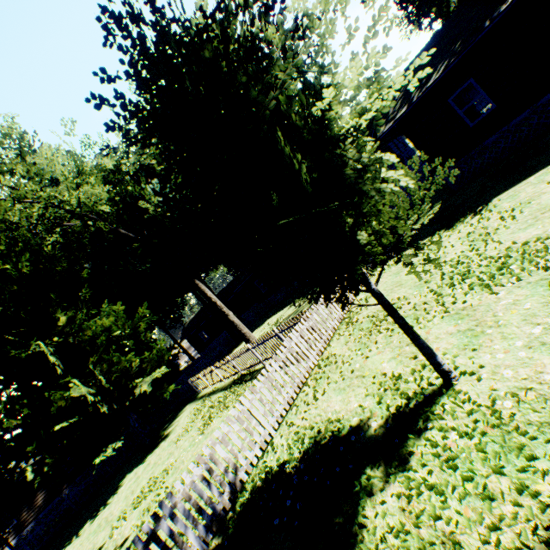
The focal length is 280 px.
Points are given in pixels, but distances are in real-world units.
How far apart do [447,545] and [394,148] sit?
25.7m

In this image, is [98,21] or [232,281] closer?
[98,21]

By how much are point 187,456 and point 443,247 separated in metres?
12.1

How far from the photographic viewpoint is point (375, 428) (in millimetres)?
4652

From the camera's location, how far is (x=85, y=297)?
16.3 meters

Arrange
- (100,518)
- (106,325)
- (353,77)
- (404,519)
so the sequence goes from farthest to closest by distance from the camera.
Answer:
(106,325) → (100,518) → (404,519) → (353,77)

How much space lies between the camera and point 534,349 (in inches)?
147

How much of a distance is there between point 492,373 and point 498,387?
10.8 inches

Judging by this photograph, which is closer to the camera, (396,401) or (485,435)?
(485,435)

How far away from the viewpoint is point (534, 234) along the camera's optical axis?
588 centimetres

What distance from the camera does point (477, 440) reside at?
3.32 meters

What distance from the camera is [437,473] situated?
335 cm

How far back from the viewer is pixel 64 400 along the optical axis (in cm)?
1369

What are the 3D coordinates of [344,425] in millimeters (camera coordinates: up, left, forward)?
(-2931, -1344, 5344)

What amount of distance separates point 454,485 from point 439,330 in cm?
310

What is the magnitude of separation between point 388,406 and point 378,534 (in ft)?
6.25

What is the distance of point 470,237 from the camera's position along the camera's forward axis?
8.05m

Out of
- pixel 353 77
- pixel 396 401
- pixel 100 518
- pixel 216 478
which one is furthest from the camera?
pixel 100 518

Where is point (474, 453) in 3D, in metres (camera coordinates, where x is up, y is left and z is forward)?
(-2.09, -2.34, 3.22)

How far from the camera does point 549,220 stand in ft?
19.2

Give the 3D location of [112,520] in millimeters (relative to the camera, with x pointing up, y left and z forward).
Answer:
(-10058, 6676, 11273)

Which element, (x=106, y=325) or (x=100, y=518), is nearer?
(x=100, y=518)

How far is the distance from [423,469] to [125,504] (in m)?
13.6
